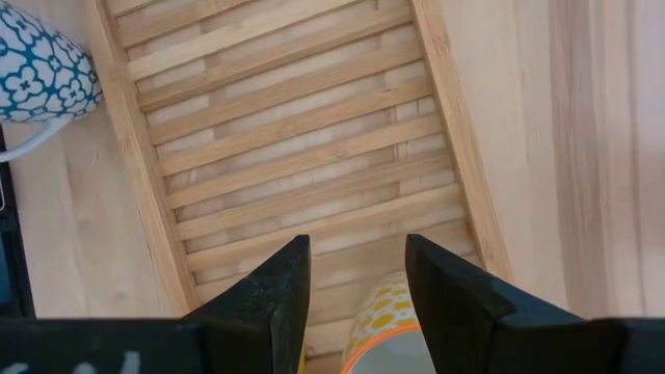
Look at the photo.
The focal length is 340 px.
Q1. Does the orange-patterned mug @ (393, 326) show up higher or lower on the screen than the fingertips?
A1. The orange-patterned mug @ (393, 326) is lower in the image.

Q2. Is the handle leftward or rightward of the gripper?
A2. Relative to the gripper, the handle is on the left.

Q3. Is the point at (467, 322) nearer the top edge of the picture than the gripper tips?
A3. No.

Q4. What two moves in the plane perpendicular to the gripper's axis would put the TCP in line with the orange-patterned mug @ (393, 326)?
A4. The in-plane displacement from the gripper axis to the orange-patterned mug @ (393, 326) amounts to 17 mm to the right and 54 mm down.

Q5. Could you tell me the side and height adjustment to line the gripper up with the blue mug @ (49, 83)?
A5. In the plane at right angles to the fingers, the tool must move to align with the blue mug @ (49, 83) by 201 mm to the left and 43 mm up.

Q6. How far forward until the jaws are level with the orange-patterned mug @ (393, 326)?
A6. Along where the gripper points, the separation between its tips and the orange-patterned mug @ (393, 326) is 23 mm.

